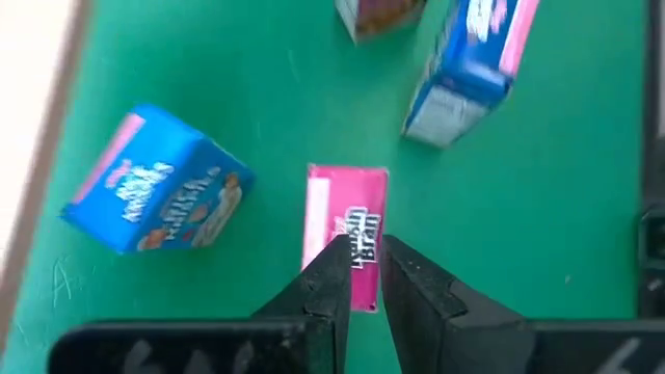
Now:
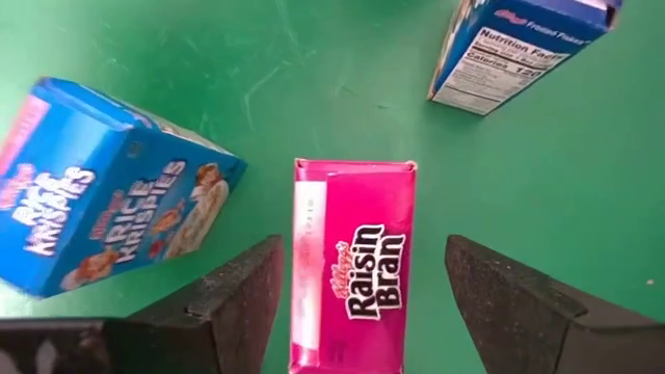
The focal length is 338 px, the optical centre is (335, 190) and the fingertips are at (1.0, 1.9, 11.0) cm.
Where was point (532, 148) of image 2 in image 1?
[480, 175]
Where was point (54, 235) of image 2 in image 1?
[140, 207]
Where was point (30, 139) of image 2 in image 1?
[130, 143]
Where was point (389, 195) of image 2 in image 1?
[370, 190]
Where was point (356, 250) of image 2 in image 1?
[347, 223]
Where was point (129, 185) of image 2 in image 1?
[186, 179]
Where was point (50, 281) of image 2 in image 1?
[132, 240]
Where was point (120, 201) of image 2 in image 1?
[178, 190]
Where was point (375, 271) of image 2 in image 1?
[360, 237]
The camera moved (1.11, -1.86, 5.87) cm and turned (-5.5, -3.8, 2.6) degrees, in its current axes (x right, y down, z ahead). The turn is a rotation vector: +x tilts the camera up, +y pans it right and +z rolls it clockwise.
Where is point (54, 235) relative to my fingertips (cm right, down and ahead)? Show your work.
In image 1: (140, 207)
Lens distortion: small
Without the rotation = (140, 207) rotated by (5.5, 3.8, -2.6) degrees = (169, 183)
Parallax in x = 169 - 54 = 115 px
Pixels from centre = 169 - 335 = -166 px
Depth = (focal length · move right - pixels from centre · move ahead) / parallax = (338 · 1.11 - (-166) · 5.87) / 115 = (375.18 - (-974.42)) / 115 = 1349.6 / 115 = 11.7 cm
Right of the camera ≈ -9.9 cm
Down from the camera ≈ 1.6 cm
From the fingertips = (right, down, depth) - fingertips = (-9.9, 1.6, 11.7) - (1.0, 1.9, 11.0) = (-10.9, -0.3, 0.7) cm
Would closing now pinch that exact spot? no
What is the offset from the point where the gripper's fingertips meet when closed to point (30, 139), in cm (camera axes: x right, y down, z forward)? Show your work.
In image 1: (130, 143)
Lens distortion: small
Without the rotation = (130, 143) rotated by (5.5, 3.8, -2.6) degrees = (154, 121)
Parallax in x = 154 - 30 = 124 px
Pixels from centre = 154 - 335 = -181 px
Depth = (focal length · move right - pixels from centre · move ahead) / parallax = (338 · 1.11 - (-181) · 5.87) / 124 = (375.18 - (-1062.47)) / 124 = 1437.65 / 124 = 11.6 cm
Right of the camera = (x - centre x) · depth / focal length = (30 - 335) · 11.6 / 338 = -10.5 cm
Down from the camera = (y - centre y) · depth / focal length = (139 - 190) · 11.6 / 338 = -1.8 cm
From the fingertips = (right, down, depth) - fingertips = (-10.5, -1.8, 11.6) - (1.0, 1.9, 11.0) = (-11.5, -3.7, 0.6) cm
Would closing now pinch that exact spot? no
